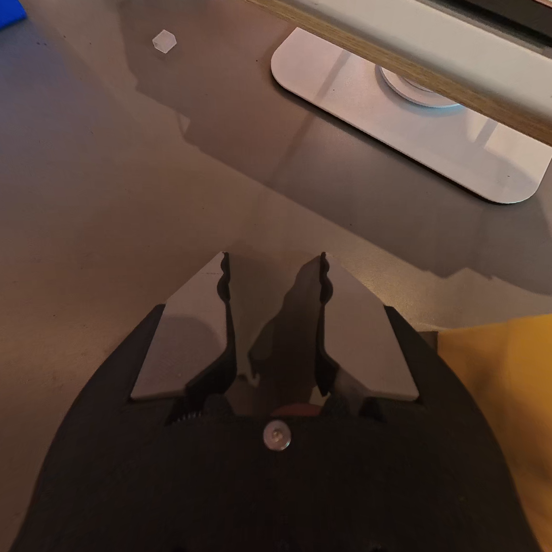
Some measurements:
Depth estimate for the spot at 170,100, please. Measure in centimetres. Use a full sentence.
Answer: Seen from the camera, the spot at 170,100 lies at a depth of 18.3 cm.
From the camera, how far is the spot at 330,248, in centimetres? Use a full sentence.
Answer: Seen from the camera, the spot at 330,248 lies at a depth of 15.8 cm.
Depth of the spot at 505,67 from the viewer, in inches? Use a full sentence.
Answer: The range from the camera to the spot at 505,67 is 3.0 in.
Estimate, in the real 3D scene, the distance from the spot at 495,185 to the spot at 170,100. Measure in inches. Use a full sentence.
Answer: The vector from the spot at 495,185 to the spot at 170,100 has a length of 10.0 in.
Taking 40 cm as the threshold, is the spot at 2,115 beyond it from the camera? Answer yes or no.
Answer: No
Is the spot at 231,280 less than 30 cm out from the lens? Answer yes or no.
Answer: Yes
